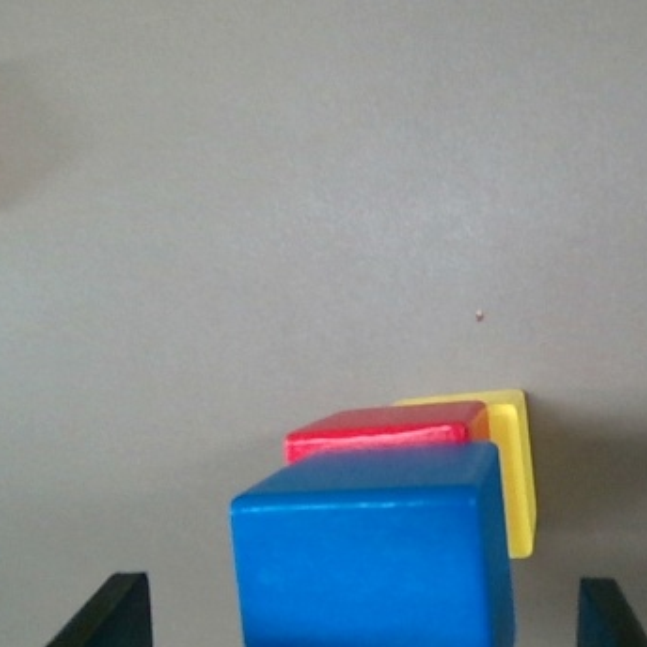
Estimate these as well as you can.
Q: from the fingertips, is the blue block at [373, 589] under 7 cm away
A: Yes.
